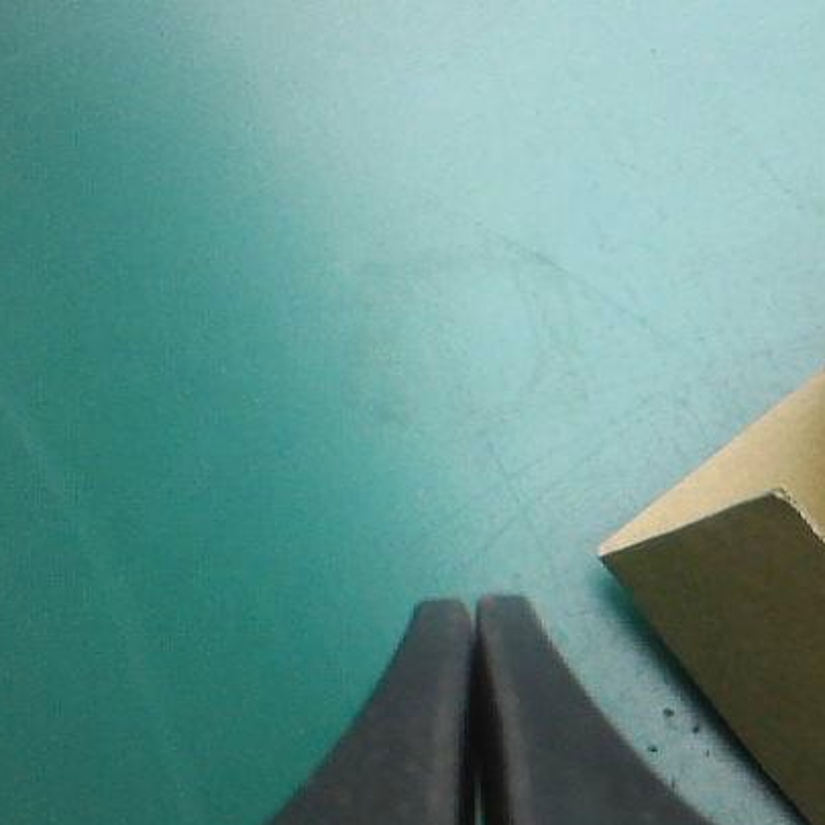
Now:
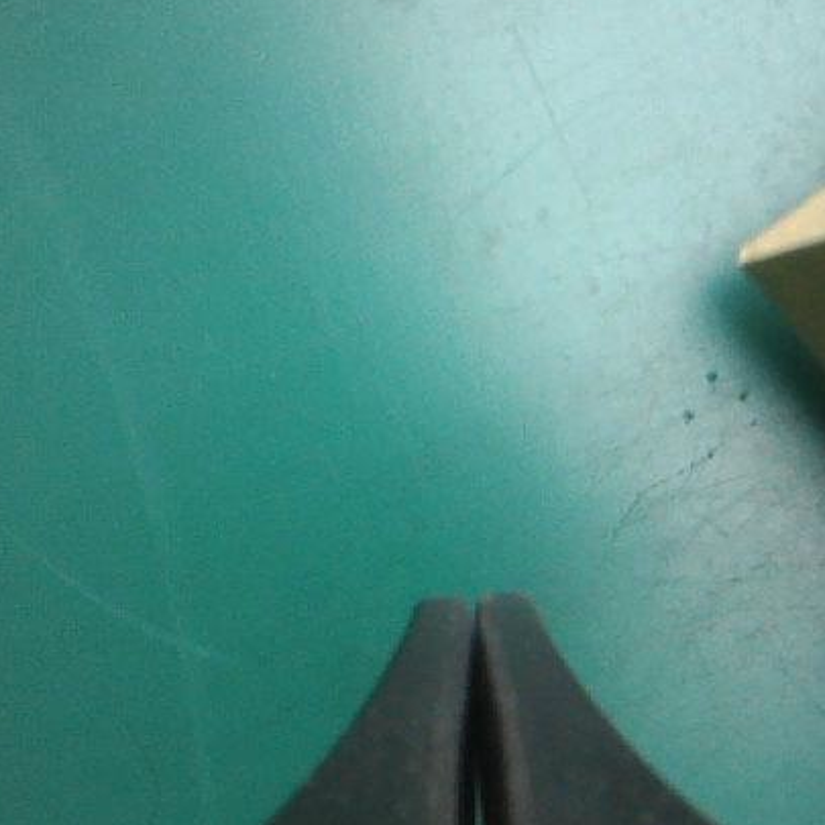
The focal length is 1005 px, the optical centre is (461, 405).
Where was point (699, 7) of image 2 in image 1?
[624, 412]
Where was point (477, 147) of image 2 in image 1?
[461, 527]
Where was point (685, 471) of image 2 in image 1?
hidden
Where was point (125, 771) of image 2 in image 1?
out of view
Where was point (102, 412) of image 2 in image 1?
[158, 770]
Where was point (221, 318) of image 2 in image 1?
[258, 681]
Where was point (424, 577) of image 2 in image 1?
out of view
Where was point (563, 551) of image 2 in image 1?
out of view
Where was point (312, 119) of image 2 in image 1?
[331, 513]
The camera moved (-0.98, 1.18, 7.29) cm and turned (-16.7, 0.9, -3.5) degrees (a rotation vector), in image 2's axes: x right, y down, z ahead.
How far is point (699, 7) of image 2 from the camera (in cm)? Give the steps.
Same point in image 1: (624, 412)
Lens distortion: small
Corrected for the turn = (624, 412) rotated by (16.7, -0.9, 3.5) degrees = (622, 122)
Shift in y = 122 − 7 = 115 px
Pixels from centre = 122 − 405 = -283 px
Depth = (focal length × move down − pixels from centre × move ahead) / shift = (1005 × 1.18 − (-283) × 7.29) / 115 = (1185.9 − (-2063.07)) / 115 = 3248.97 / 115 = 28.3 cm
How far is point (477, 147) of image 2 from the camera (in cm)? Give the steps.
Same point in image 1: (461, 527)
Lens distortion: small
Corrected for the turn = (461, 527) rotated by (16.7, -0.9, 3.5) degrees = (447, 231)
Shift in y = 231 − 147 = 84 px
Pixels from centre = 231 − 405 = -174 px
Depth = (focal length × move down − pixels from centre × move ahead) / shift = (1005 × 1.18 − (-174) × 7.29) / 84 = (1185.9 − (-1268.46)) / 84 = 2454.36 / 84 = 29.2 cm
